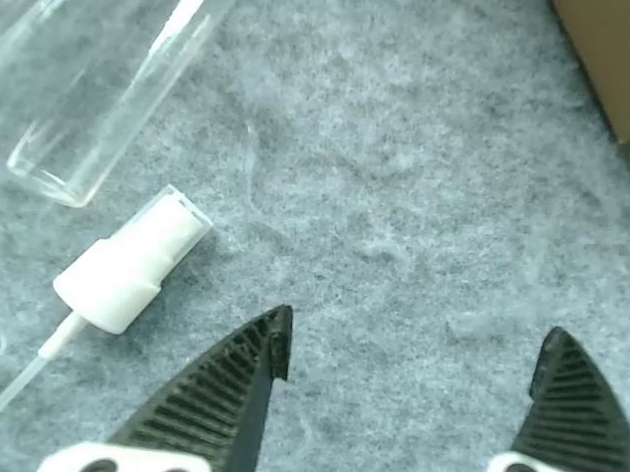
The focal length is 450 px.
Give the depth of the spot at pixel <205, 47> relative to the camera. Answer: 15.1 centimetres
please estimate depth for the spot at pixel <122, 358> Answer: 13.7 centimetres
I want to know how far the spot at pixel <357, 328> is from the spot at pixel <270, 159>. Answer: 6.0 centimetres
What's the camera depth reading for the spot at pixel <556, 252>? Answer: 13.7 centimetres
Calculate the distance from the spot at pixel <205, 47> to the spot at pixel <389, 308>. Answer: 10.4 centimetres
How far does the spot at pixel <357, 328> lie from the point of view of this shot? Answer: 13.6 centimetres
